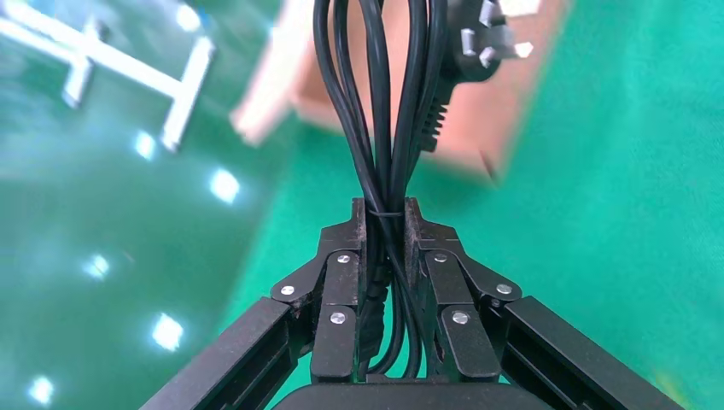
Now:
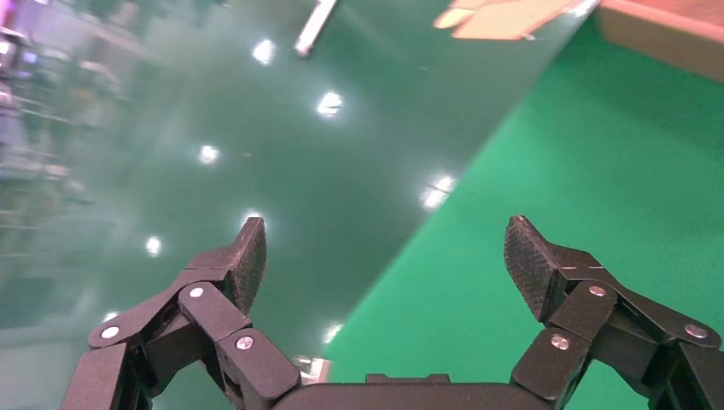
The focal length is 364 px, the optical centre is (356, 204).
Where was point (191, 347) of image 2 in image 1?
on the gripper
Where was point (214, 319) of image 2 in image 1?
on the gripper
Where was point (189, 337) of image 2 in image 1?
on the gripper
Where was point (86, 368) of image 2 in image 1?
on the gripper
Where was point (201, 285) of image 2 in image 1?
on the gripper
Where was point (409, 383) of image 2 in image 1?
on the gripper
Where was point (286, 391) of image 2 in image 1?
on the gripper
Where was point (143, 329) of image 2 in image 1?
on the gripper
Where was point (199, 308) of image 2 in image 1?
on the gripper
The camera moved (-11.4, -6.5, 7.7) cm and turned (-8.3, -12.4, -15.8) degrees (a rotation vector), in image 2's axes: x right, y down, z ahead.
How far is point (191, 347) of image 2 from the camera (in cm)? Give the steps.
Match in image 1: it moves with the camera, so can't triangulate
Depth: about 10.1 cm
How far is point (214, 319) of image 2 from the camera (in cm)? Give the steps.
Match in image 1: it moves with the camera, so can't triangulate
Depth: about 9.3 cm
